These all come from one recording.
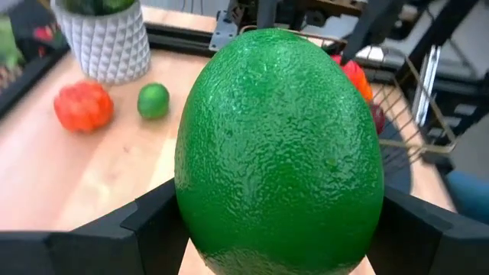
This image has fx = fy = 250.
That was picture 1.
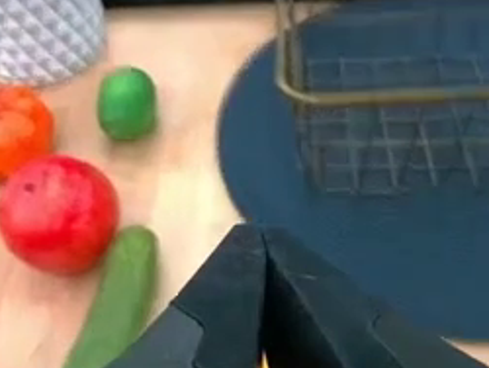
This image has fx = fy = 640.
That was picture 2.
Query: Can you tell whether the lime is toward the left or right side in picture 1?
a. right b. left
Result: b
